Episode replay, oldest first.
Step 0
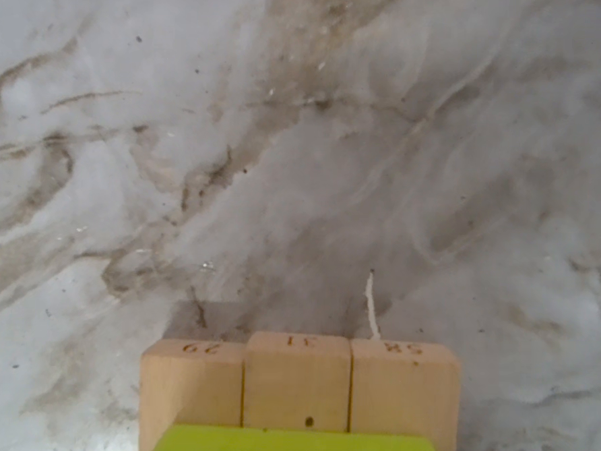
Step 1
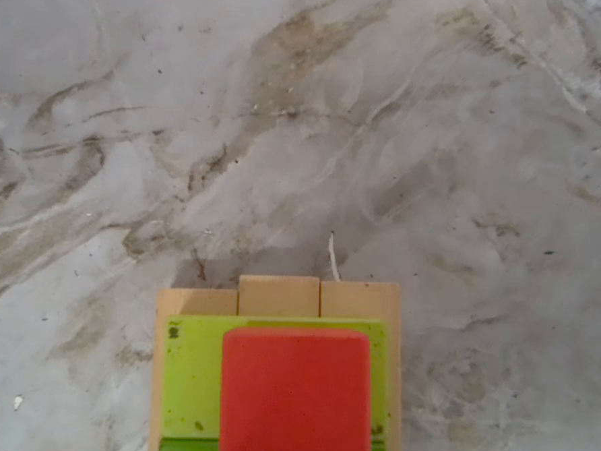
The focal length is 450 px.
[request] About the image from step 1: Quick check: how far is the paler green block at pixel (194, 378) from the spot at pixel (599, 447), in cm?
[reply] Roughly 13.3 cm in a straight line.
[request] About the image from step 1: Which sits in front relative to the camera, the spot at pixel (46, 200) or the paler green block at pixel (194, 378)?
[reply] It's the paler green block at pixel (194, 378).
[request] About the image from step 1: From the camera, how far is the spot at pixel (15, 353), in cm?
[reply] It's about 14.6 cm away.
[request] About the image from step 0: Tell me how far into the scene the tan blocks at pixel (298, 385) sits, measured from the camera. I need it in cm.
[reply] About 10.3 cm.
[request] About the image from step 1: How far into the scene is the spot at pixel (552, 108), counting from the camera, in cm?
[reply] 16.5 cm.
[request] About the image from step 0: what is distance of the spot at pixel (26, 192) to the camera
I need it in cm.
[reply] About 11.9 cm.
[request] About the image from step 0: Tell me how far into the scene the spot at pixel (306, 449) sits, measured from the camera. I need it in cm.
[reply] About 9.5 cm from the camera.
